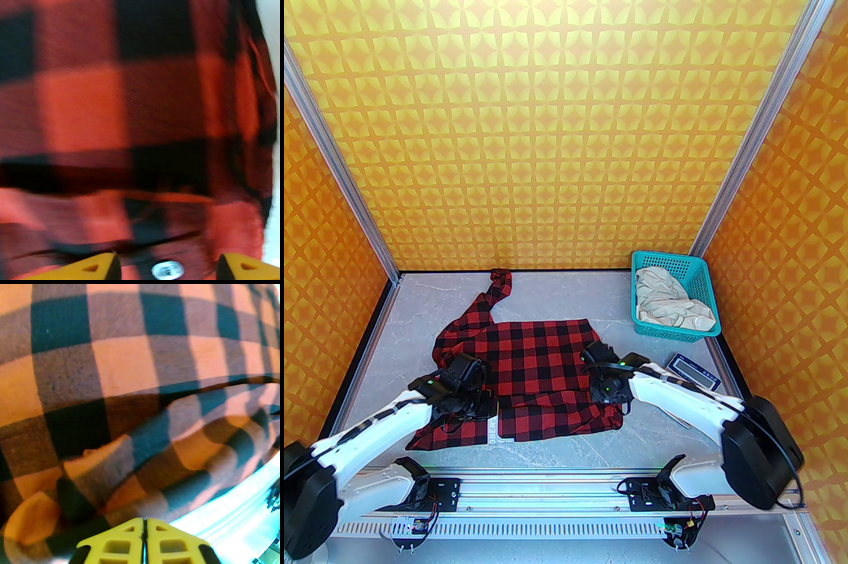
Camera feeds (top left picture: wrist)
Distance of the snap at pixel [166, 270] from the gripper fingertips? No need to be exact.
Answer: 6 centimeters
